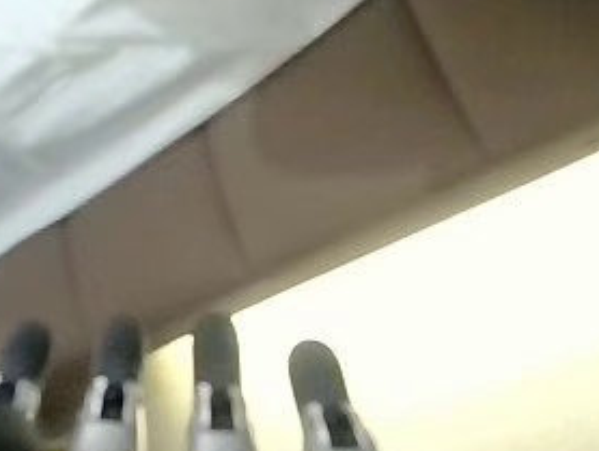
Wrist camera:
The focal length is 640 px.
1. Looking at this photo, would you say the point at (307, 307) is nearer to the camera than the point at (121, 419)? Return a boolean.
False
